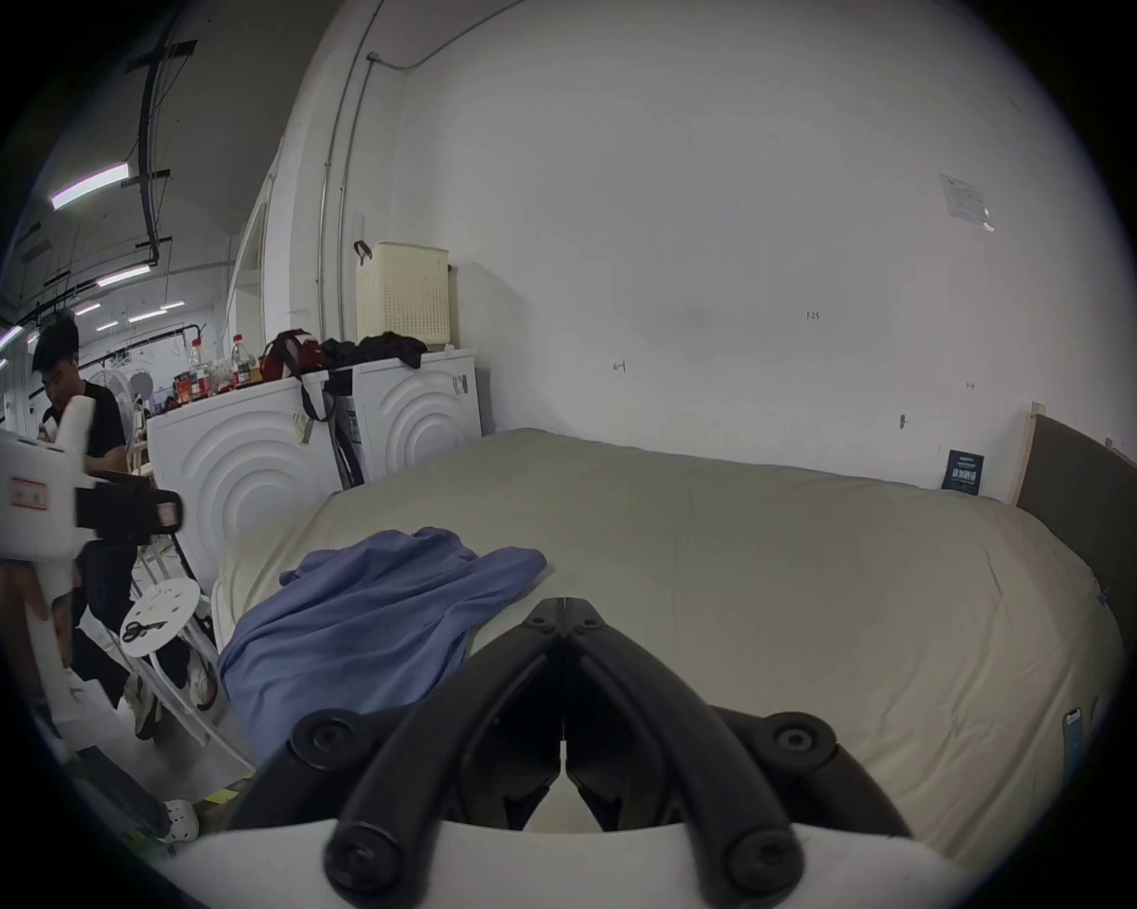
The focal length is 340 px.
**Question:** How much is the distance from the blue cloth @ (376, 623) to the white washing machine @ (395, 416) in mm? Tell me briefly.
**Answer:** That's roughly 824 mm.

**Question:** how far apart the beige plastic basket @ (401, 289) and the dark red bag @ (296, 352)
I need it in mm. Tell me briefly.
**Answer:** Close to 605 mm.

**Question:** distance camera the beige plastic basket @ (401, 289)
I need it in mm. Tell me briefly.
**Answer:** 1158 mm from the camera.

